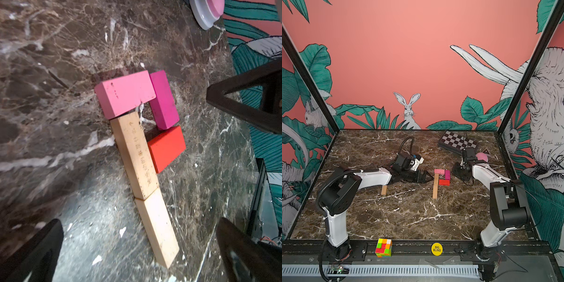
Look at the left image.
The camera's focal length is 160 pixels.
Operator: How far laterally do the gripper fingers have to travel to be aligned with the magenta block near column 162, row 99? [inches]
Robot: Just about 1.1 inches to the right.
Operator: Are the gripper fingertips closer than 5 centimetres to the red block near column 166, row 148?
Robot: no
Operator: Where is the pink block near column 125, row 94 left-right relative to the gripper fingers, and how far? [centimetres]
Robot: About 1.2 centimetres to the left, I think.
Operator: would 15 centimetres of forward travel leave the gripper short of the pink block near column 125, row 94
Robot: no
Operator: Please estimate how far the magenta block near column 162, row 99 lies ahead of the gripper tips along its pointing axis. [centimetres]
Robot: The magenta block near column 162, row 99 is 11.5 centimetres ahead.
